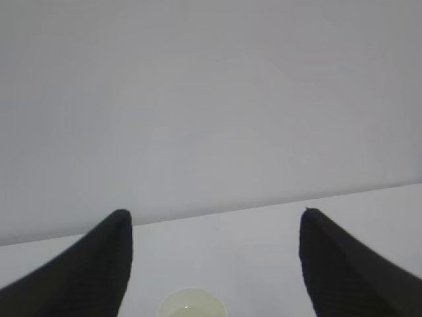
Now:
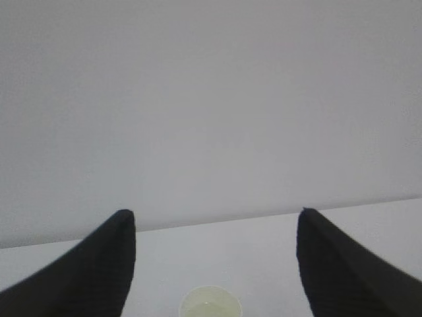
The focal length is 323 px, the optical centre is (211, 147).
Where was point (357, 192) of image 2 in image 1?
[345, 184]
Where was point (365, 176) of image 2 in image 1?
[353, 167]
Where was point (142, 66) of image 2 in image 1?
[115, 44]
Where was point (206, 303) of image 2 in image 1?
[187, 308]
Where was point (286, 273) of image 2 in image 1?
[274, 270]
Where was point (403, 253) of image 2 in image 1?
[394, 247]
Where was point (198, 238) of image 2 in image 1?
[180, 235]
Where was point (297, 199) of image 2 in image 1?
[284, 192]
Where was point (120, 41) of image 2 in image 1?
[89, 15]
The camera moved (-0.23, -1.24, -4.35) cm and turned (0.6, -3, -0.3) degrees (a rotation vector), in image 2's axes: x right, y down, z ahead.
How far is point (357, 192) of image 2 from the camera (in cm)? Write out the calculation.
In image 1: (345, 184)
Lens distortion: small
Corrected for the turn = (345, 184) rotated by (-0.6, 3, 0.3) degrees = (365, 189)
Disparity in x = 365 - 357 = 8 px, too small to triangulate
Depth by eye ≈ 74.1 cm
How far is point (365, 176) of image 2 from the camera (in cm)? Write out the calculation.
In image 1: (353, 167)
Lens distortion: small
Corrected for the turn = (353, 167) rotated by (-0.6, 3, 0.3) degrees = (374, 172)
Disparity in x = 374 - 365 = 9 px, too small to triangulate
Depth by eye ≈ 72.1 cm
